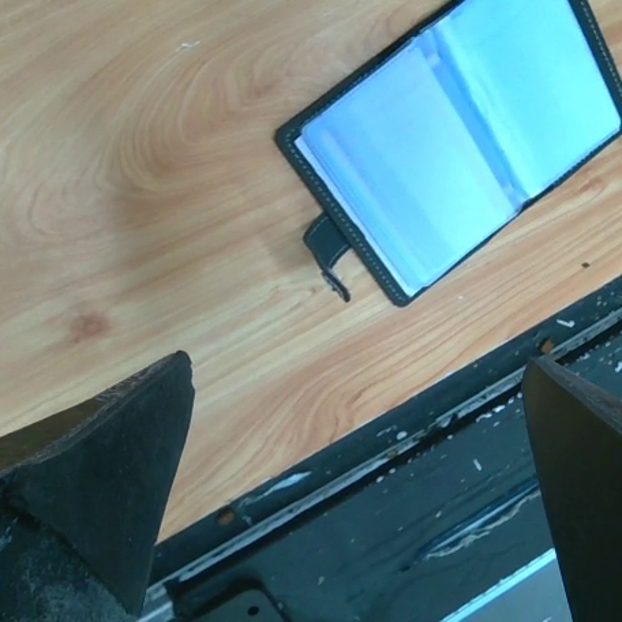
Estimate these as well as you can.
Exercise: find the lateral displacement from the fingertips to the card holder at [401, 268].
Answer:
0.8 in right
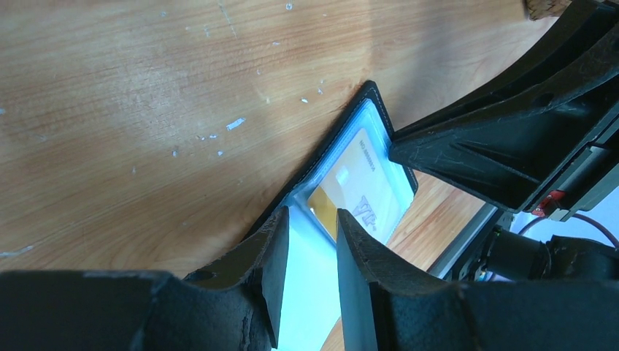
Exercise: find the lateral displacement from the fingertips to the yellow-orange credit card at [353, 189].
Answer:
0.9 in right
